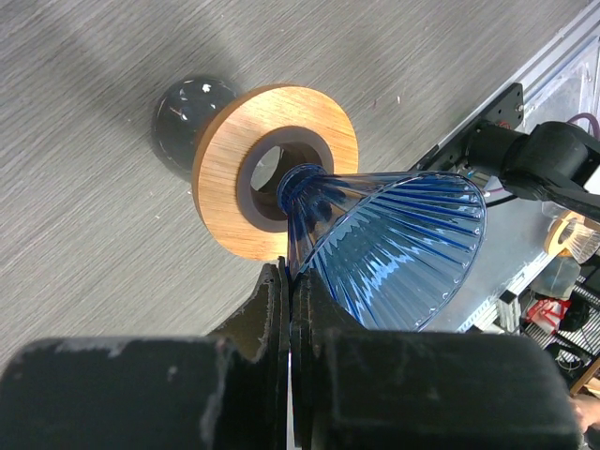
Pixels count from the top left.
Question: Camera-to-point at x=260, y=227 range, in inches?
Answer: The point at x=260, y=227 lies at roughly 8.1 inches from the camera.

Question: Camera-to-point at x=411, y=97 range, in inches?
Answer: The point at x=411, y=97 lies at roughly 16.5 inches from the camera.

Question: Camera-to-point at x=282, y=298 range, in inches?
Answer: The point at x=282, y=298 lies at roughly 4.3 inches from the camera.

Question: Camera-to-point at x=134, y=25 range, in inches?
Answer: The point at x=134, y=25 lies at roughly 9.9 inches from the camera.

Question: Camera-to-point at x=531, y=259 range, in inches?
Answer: The point at x=531, y=259 lies at roughly 32.8 inches from the camera.

